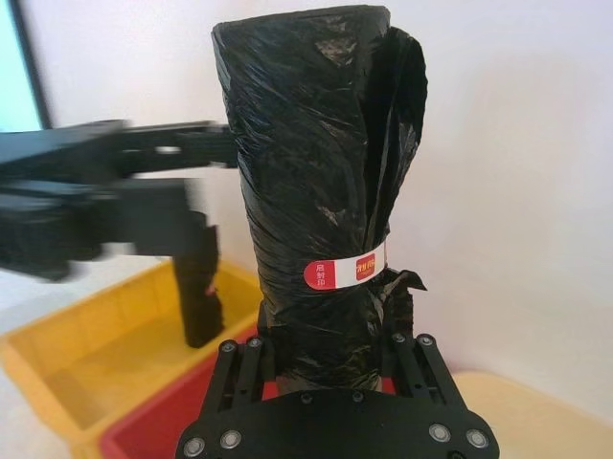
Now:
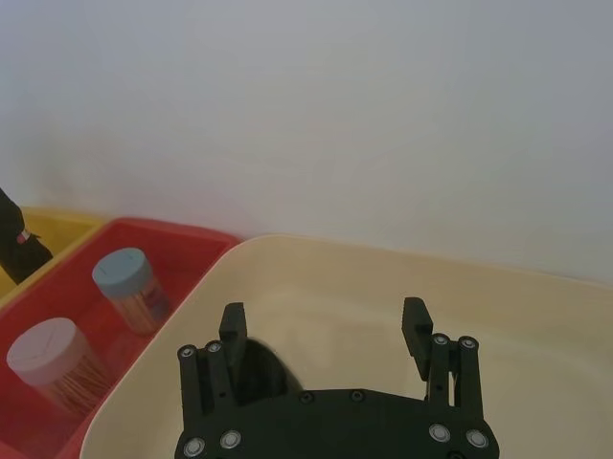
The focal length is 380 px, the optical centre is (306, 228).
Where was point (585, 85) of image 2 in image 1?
out of view
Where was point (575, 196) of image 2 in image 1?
out of view
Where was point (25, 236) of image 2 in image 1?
[211, 290]
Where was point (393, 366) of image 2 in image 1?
out of view
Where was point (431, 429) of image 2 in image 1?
on the gripper
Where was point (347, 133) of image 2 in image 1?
out of view
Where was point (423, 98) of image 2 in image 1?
out of view
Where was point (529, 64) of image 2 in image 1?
out of view
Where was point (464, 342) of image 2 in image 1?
on the gripper
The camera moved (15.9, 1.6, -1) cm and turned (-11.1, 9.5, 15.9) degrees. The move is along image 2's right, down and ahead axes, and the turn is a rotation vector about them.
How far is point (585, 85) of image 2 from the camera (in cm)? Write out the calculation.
In image 1: out of view, so can't triangulate
Depth ≈ 22.6 cm
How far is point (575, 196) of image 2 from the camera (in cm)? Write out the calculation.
In image 1: out of view, so can't triangulate
Depth ≈ 26.6 cm
